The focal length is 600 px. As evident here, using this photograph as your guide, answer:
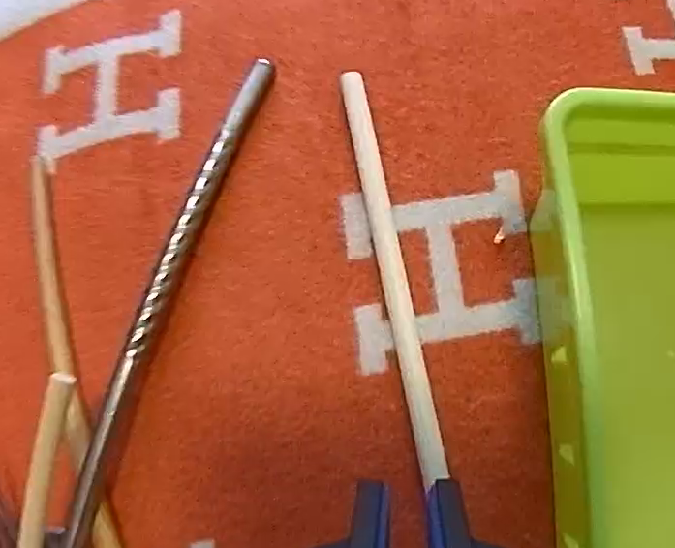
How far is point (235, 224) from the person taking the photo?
14.8cm

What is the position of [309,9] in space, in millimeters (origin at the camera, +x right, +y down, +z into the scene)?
(-10, -77, 160)

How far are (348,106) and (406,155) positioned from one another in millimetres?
20

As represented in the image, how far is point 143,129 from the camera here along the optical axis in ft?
0.512

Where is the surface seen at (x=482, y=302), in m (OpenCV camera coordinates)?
(0.035, 0.007, 0.139)

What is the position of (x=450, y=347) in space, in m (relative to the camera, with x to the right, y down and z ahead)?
(0.027, 0.017, 0.137)

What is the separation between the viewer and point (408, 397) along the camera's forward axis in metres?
0.134

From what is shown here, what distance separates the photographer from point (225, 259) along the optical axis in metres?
0.146

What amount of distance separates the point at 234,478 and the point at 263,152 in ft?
0.269

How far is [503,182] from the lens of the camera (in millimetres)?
145

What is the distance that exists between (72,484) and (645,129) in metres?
0.159

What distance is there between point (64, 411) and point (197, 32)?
0.110 meters

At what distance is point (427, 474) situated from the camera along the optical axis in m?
0.129

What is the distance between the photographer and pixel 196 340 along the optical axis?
143 millimetres

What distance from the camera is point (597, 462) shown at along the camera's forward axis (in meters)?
0.086

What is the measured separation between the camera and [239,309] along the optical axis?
0.143 meters

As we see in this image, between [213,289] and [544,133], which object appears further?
[213,289]

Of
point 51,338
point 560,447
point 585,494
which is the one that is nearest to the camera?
point 585,494

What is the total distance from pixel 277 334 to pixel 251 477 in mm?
35

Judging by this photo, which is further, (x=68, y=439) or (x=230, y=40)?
(x=230, y=40)

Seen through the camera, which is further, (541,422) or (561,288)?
(541,422)

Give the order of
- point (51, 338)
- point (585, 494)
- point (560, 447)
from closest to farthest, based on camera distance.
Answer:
point (585, 494)
point (560, 447)
point (51, 338)

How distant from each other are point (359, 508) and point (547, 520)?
0.054 metres
